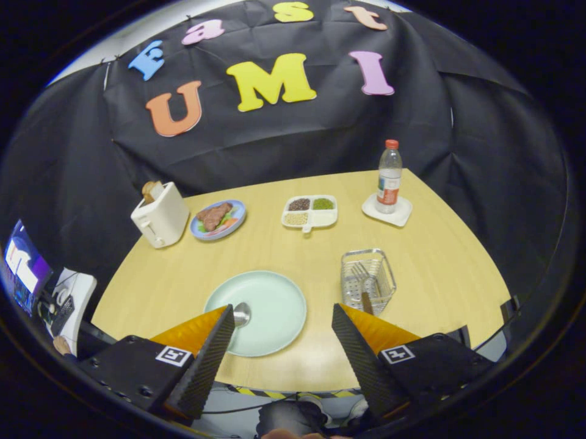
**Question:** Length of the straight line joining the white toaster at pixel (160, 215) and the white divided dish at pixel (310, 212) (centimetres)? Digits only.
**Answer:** 43.8

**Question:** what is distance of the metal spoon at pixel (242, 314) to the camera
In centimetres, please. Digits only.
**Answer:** 31.0

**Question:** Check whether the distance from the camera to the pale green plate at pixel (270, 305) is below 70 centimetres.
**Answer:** yes

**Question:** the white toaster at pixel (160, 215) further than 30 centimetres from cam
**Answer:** yes

